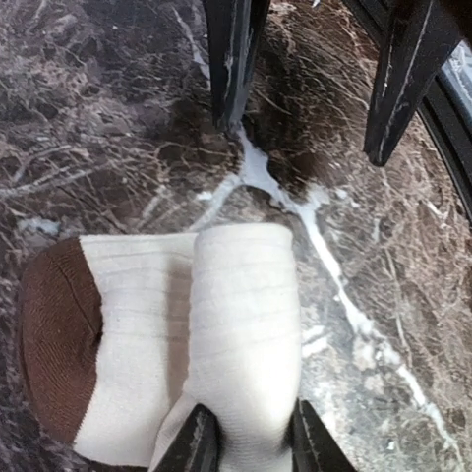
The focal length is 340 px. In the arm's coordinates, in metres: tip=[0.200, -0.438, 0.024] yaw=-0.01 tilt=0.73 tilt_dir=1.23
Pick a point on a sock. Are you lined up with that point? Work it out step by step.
Sock: at (103, 334)
Spot straight below the gripper: (253, 416)
Offset right in the image: about -0.045 m
Offset up in the image: about 0.025 m
Image right, in the arm's axes = (cos(yaw), sin(yaw)) = (cos(-0.01), sin(-0.01)) = (1.000, -0.010)
Image up, in the arm's axes = (-sin(yaw), cos(yaw)) = (0.010, 1.000)
Move = offset right * image right + offset up * image up = -0.045 * (1.000, -0.010) + 0.025 * (0.010, 1.000) = (-0.045, 0.025) m
New position = tip + move = (0.200, -0.438) + (-0.045, 0.025) = (0.155, -0.413) m
Distance to move = sqrt((-0.045)^2 + 0.025^2) = 0.051 m
Lined up (within 0.02 m)? 0.051 >= 0.02, so no
